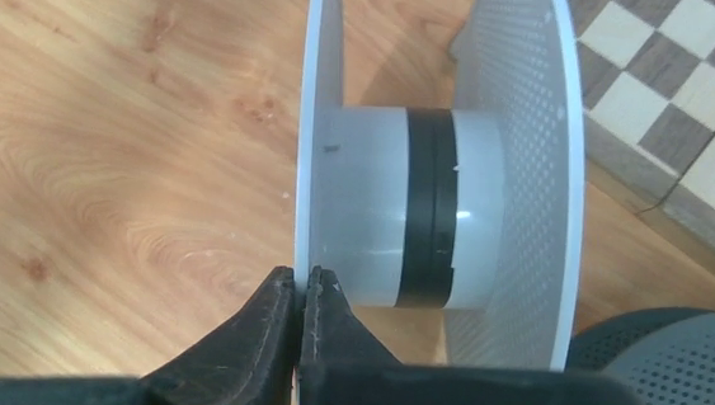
> Looking at this photo, what's the depth of the point at (389, 80)?
(A) 20.7 centimetres
(B) 34.1 centimetres
B
> Looking at this photo, what's the depth of the point at (550, 123)?
(A) 13.9 centimetres
(B) 7.4 centimetres
A
> Looking at this photo, what's the depth of the point at (254, 396)?
(A) 1.8 centimetres
(B) 7.1 centimetres
(C) 2.8 centimetres
(D) 4.5 centimetres
B
> Looking at this photo, what's the depth of the point at (493, 158)?
(A) 8.7 centimetres
(B) 33.3 centimetres
(C) 17.0 centimetres
(D) 4.4 centimetres
C
> Looking at this photo, what's the depth of the point at (578, 137)?
(A) 24.9 centimetres
(B) 6.7 centimetres
(C) 12.9 centimetres
(D) 48.0 centimetres
C
> Looking at this photo, what's the depth of the point at (381, 354)?
(A) 4.1 centimetres
(B) 18.1 centimetres
(C) 8.6 centimetres
C
> Tell me if the point at (240, 194) is nearer to the camera than 60 centimetres.
(A) Yes
(B) No
A
> What distance is there between the point at (381, 354) and the point at (578, 137)?
(A) 5.3 centimetres
(B) 14.8 centimetres
(C) 10.5 centimetres
(D) 7.4 centimetres
D
